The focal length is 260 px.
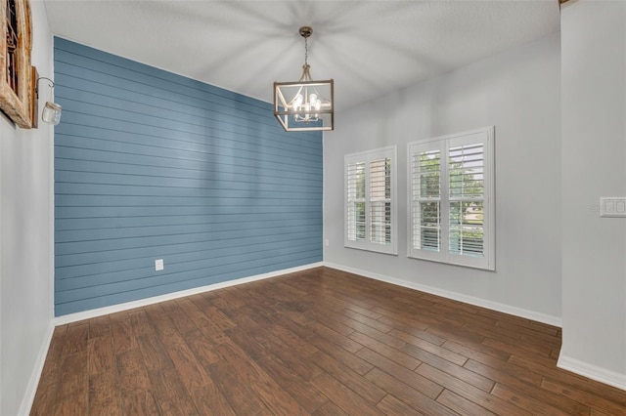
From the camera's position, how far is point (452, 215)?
3211 mm

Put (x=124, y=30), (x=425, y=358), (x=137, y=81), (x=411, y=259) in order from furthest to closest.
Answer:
(x=411, y=259), (x=137, y=81), (x=124, y=30), (x=425, y=358)

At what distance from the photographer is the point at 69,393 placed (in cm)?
166

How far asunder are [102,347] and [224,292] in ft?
4.75

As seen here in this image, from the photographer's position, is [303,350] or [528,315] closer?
[303,350]

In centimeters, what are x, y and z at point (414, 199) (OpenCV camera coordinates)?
(137, -11, 358)

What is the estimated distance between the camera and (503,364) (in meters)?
1.92

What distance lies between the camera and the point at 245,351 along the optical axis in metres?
2.12

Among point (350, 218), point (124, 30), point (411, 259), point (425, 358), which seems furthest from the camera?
point (350, 218)

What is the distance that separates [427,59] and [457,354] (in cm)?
302

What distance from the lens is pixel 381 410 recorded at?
150 centimetres

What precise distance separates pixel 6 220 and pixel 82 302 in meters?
1.90

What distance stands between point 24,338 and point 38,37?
6.96 feet

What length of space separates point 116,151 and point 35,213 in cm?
118

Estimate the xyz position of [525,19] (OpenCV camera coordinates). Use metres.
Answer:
(1.91, -1.70, 2.37)

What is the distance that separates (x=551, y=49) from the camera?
258 centimetres

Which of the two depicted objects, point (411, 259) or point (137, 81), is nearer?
point (137, 81)

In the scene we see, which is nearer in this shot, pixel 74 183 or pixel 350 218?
pixel 74 183

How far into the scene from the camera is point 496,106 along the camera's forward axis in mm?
2918

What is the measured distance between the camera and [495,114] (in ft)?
9.59

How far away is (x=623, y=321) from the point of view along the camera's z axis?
1.71 meters

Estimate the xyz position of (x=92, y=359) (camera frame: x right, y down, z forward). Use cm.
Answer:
(-168, 116, 201)

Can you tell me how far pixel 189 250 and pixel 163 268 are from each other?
1.14 ft
